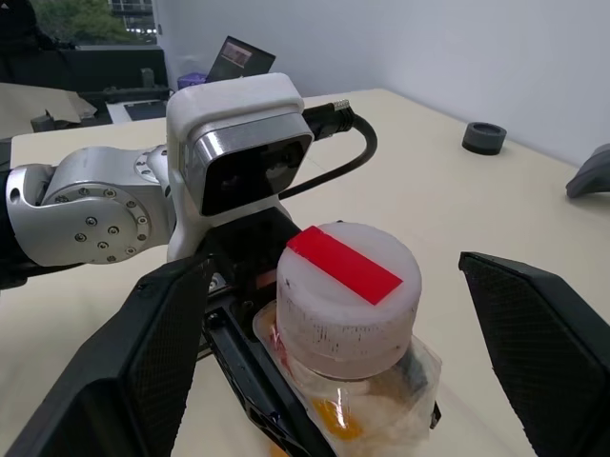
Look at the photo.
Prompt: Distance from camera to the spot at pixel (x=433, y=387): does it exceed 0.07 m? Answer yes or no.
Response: yes

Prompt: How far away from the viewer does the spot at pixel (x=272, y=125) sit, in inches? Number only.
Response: 4.8

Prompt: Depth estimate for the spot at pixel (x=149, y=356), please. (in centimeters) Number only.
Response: 6.4

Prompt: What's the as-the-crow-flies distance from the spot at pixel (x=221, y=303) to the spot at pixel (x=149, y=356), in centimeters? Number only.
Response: 7.7

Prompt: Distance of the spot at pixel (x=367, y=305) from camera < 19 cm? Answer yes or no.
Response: yes

